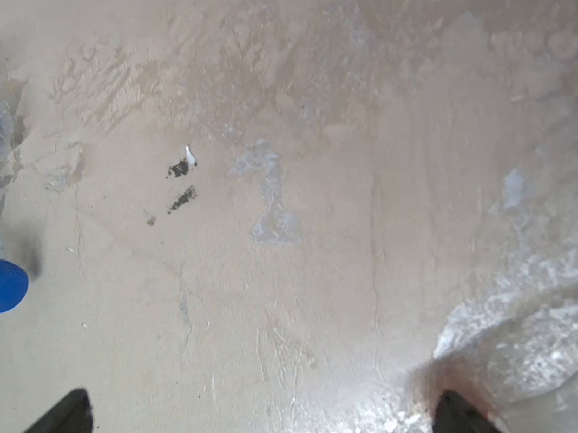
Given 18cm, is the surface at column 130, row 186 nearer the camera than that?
no
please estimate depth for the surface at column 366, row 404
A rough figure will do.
20cm
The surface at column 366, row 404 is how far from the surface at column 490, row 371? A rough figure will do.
6cm
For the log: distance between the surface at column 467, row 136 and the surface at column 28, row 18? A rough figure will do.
30cm
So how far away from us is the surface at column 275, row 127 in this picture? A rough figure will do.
20cm
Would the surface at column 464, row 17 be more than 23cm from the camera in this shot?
no
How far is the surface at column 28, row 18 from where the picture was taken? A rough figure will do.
26cm
